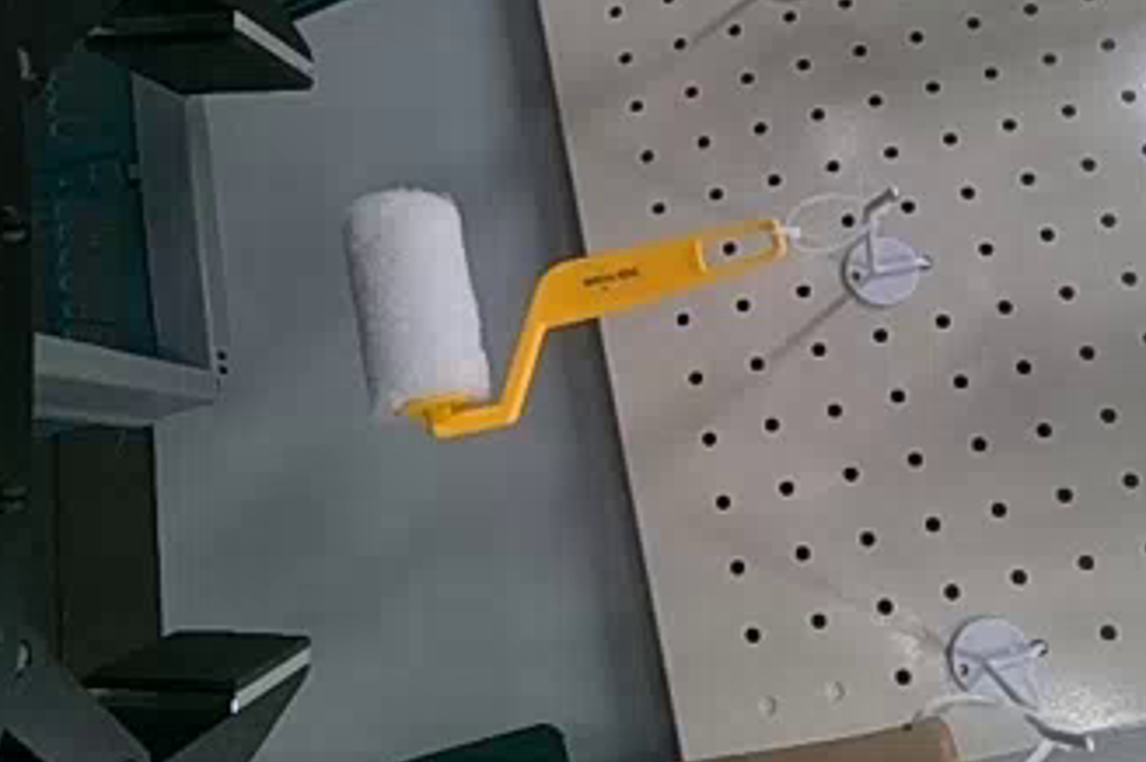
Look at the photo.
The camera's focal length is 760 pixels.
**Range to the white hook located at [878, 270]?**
approx. 35.1 cm

